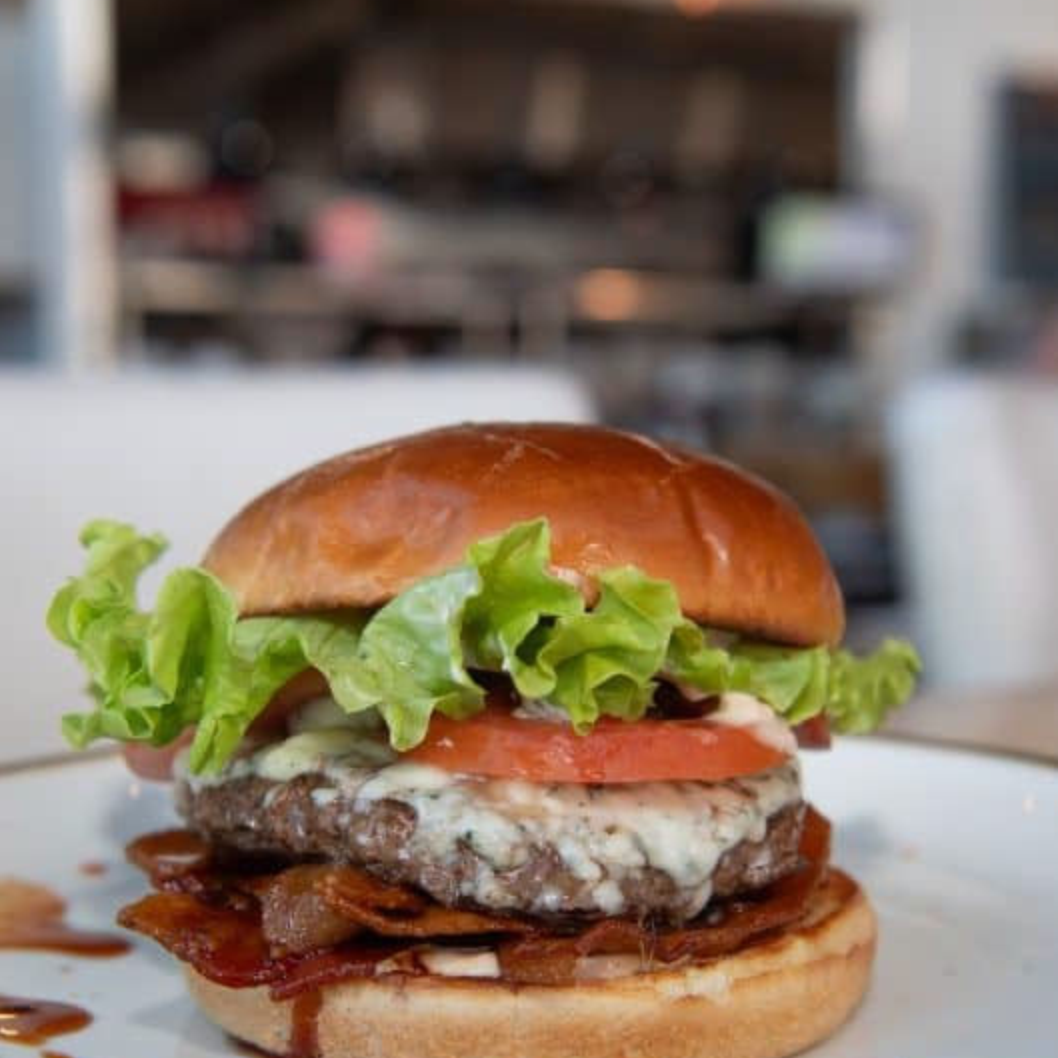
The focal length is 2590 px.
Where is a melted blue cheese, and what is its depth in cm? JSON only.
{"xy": [541, 811], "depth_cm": 40.1}
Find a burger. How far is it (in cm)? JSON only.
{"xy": [493, 761], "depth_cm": 40.1}
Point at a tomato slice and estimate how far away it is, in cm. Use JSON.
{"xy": [593, 749], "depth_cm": 40.0}
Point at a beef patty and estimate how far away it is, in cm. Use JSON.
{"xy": [517, 831], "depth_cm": 40.0}
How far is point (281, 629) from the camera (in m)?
0.418
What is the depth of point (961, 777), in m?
0.527
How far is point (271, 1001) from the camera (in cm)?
39.0
